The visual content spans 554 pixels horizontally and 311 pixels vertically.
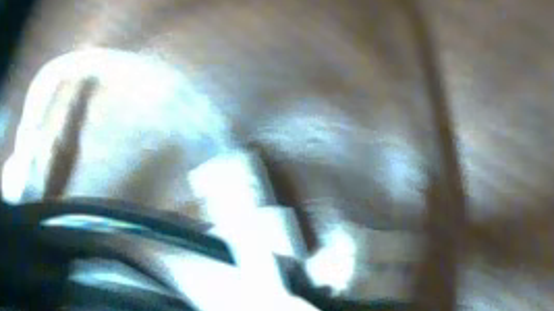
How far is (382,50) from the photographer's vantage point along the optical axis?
0.382ft

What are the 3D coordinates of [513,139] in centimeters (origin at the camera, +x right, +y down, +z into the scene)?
(3.9, -0.3, 10.9)

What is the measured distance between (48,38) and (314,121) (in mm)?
62

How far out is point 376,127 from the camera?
0.388ft

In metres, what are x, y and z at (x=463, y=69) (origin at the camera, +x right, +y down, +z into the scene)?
(0.031, -0.014, 0.111)

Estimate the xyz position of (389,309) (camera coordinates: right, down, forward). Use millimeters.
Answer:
(20, 28, 121)

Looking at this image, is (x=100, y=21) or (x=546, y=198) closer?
(x=546, y=198)

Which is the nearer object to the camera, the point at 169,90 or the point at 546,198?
the point at 546,198

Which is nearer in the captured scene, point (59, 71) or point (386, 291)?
point (386, 291)

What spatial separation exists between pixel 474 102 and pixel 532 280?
0.03 m

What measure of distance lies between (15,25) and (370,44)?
0.08 metres

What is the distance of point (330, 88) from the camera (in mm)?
121

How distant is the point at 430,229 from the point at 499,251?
1.2 cm

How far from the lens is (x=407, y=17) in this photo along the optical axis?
0.374 feet

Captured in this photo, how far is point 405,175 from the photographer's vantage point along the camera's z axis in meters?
0.12

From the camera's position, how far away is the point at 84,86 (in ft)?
0.47

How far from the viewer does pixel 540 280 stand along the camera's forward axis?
110 mm

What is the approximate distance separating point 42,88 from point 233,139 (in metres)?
0.05

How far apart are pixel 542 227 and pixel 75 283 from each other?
9.3cm

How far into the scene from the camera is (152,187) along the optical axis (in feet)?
0.46

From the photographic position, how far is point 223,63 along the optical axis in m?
0.13
